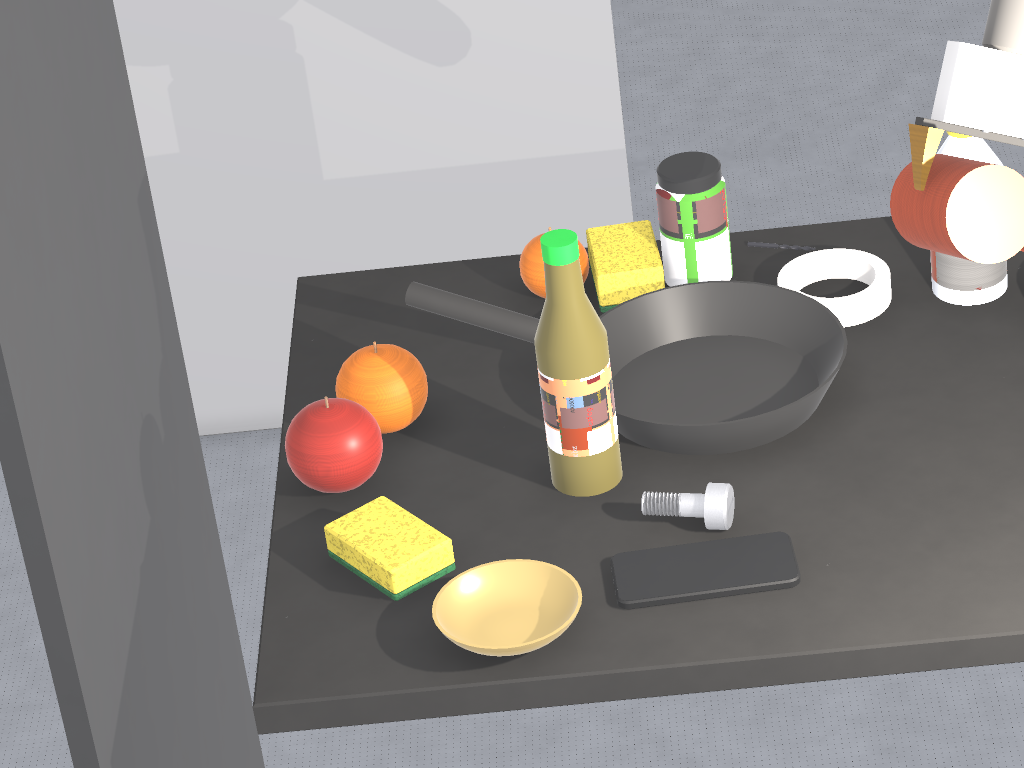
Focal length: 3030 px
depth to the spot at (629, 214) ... 419 centimeters.
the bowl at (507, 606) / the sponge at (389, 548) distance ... 11 centimeters.
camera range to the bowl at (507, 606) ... 241 centimeters.
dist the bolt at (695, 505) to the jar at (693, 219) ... 38 centimeters.
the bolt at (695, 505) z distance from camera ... 246 centimeters.
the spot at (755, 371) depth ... 266 centimeters.
